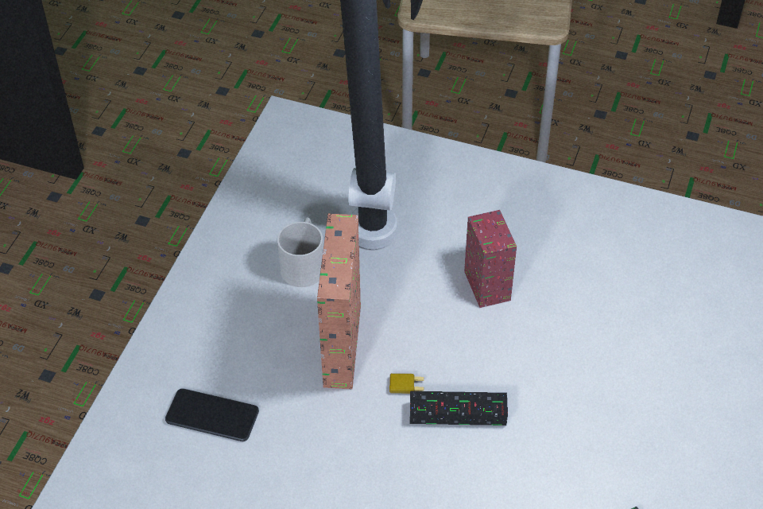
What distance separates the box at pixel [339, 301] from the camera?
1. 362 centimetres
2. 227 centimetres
2. 227 centimetres
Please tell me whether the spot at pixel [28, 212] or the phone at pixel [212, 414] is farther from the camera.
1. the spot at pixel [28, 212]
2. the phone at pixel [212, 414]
1. the spot at pixel [28, 212]
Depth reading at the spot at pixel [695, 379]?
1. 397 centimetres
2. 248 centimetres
2. 248 centimetres
